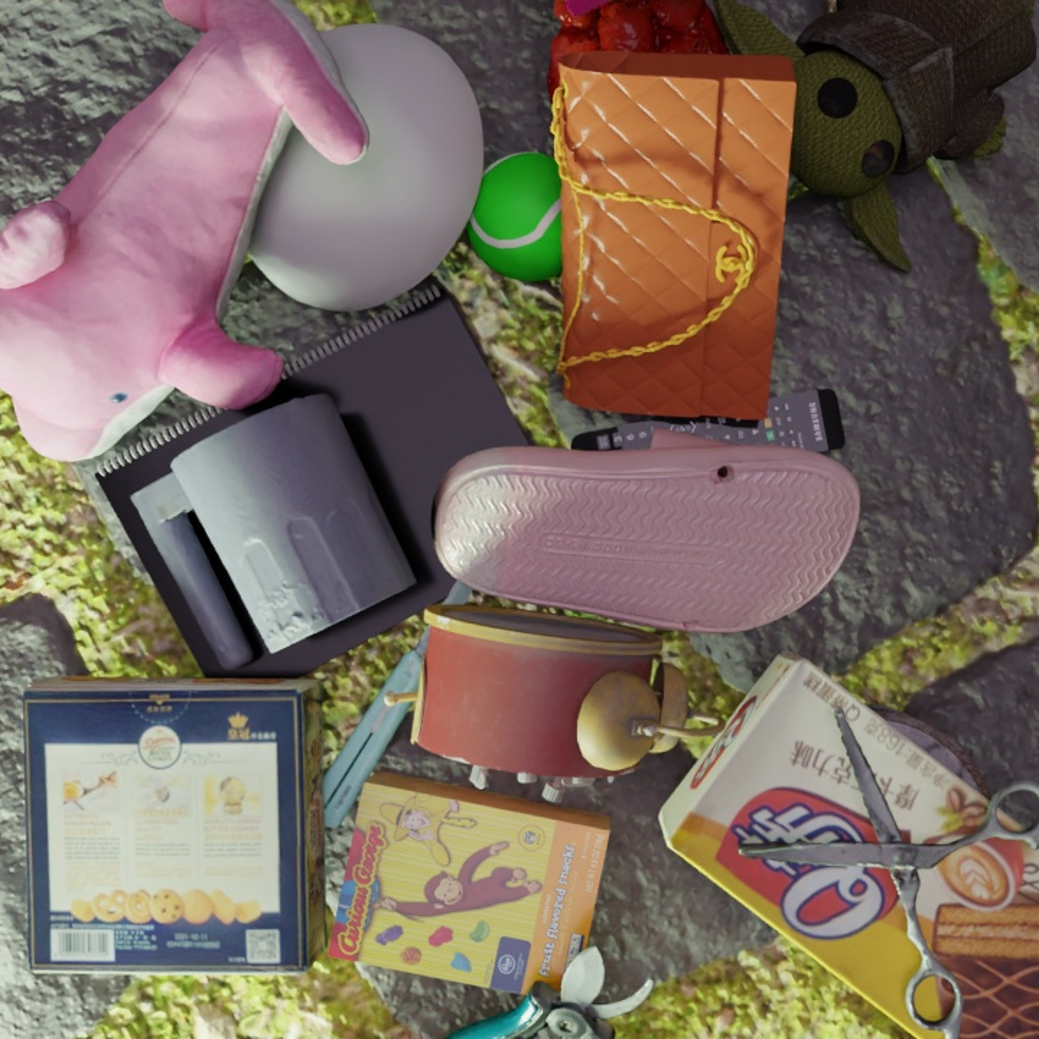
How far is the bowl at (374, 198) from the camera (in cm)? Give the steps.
Edge pixels: (427, 37), (325, 310)
Actual size: about 14.7 cm
Size in pixels = sqrt((427 - 325)^2 + (310 - 37)^2) = 291 px
Focal length: about 1320 px
Depth = focal length * actual size / size in pixels = 1320 * 14.7 / 291 = 66.7 cm
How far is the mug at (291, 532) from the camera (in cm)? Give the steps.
Edge pixels: (174, 580), (372, 481)
Actual size: about 11.0 cm
Size in pixels = sqrt((372 - 174)^2 + (580 - 481)^2) = 221 px
Depth = focal length * actual size / size in pixels = 1320 * 11.0 / 221 = 65.7 cm
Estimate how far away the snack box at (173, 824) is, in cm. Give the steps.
Edge pixels: (26, 824), (321, 824)
Actual size: about 14.9 cm
Size in pixels = 321 - 26 = 295 px
Depth = focal length * actual size / size in pixels = 1320 * 14.9 / 295 = 66.7 cm
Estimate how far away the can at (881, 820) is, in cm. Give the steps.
Edge pixels: (768, 863), (921, 720)
Actual size: about 10.9 cm
Size in pixels = sqrt((921 - 768)^2 + (863 - 720)^2) = 209 px
Depth = focal length * actual size / size in pixels = 1320 * 10.9 / 209 = 68.8 cm
